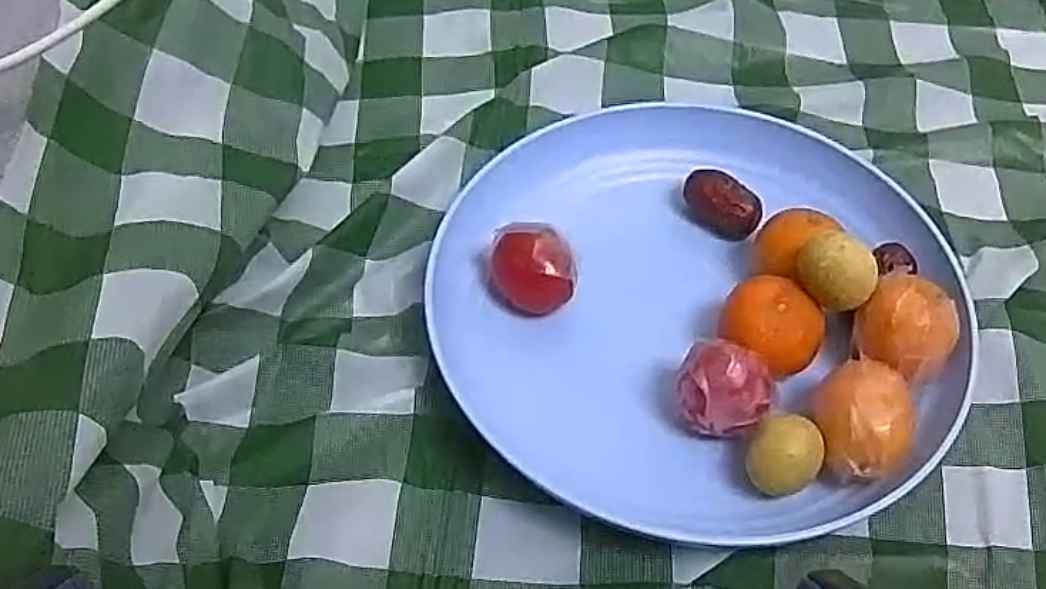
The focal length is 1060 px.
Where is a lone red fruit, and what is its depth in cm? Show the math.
Location: (535, 268)
Edge pixels: (483, 270), (576, 270)
Span in the image = 576 - 483 = 93 px
True span ~ 3.3 cm
Depth = focal length * true span / span in the image = 1060 * 3.3 / 93 = 37.6 cm
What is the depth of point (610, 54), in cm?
47.4
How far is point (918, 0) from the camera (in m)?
0.50
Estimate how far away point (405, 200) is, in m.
0.42
